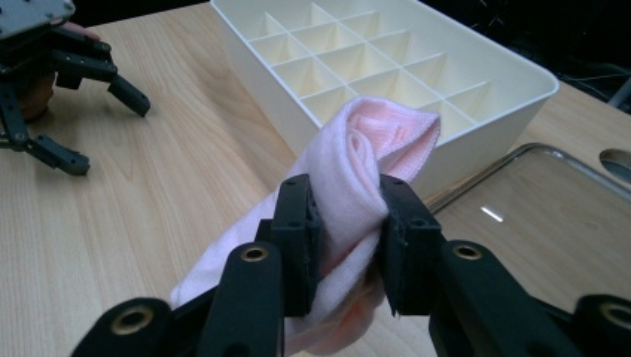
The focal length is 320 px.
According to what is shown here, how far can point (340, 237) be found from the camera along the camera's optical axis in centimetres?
8.8

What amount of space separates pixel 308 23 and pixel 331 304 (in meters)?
0.402

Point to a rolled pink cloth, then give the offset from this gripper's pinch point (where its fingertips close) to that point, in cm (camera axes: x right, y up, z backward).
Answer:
[357, 168], offset (0.3, 0.9, 2.3)

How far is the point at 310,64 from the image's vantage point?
0.324 m

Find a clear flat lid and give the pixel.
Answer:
(536, 216)

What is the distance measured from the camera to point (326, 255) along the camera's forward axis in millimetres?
91

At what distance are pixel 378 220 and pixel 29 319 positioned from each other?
240 mm

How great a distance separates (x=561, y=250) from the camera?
24.0 centimetres

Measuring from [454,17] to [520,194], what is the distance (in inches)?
63.39

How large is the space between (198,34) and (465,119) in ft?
1.215

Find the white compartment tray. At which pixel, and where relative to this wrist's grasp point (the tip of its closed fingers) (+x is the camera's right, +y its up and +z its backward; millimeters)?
(386,70), offset (58, 108, -192)

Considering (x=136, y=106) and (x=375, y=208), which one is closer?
(x=375, y=208)

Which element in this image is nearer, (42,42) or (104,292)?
(104,292)

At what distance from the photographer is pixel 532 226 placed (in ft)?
0.828

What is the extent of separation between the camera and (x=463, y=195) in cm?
26.9

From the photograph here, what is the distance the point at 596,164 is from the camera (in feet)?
0.987

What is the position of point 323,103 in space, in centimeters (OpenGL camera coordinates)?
(0.8, 6.7, -28.9)

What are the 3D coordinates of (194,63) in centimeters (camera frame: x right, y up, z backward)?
(-15.0, 14.3, -39.9)

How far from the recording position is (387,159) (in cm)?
11.0

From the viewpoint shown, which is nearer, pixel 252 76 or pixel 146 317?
pixel 146 317
